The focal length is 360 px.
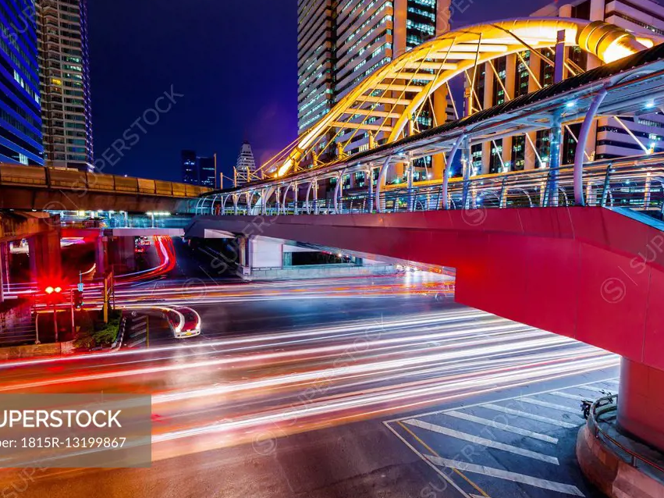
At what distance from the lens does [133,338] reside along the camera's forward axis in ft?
53.7

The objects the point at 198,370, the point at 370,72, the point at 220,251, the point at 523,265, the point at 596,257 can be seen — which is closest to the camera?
the point at 596,257

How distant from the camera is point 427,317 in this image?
2156 cm

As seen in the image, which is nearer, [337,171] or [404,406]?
[404,406]

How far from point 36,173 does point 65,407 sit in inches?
660

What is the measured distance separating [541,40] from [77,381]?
107 feet

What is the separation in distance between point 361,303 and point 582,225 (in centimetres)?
1994

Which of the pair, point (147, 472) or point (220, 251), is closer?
point (147, 472)

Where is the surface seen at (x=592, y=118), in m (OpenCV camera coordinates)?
(4.00, -2.01, 5.74)

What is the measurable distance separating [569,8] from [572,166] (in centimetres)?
8518

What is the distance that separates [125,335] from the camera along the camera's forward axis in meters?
16.7

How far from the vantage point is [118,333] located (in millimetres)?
16539

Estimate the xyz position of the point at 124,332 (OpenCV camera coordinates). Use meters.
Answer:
(-9.96, 3.99, 17.12)

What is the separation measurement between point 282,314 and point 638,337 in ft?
59.2

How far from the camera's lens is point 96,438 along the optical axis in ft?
30.0

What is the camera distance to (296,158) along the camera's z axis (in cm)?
5281

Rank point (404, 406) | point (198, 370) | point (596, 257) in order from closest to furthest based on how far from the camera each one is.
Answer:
point (596, 257)
point (404, 406)
point (198, 370)

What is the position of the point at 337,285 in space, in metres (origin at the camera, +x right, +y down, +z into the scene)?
(0.41, 3.15, 31.36)

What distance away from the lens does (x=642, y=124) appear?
69468mm

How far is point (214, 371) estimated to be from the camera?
1308cm

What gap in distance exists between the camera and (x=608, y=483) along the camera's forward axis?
783cm

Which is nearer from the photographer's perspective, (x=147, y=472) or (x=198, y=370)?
(x=147, y=472)

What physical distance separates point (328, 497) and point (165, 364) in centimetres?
871
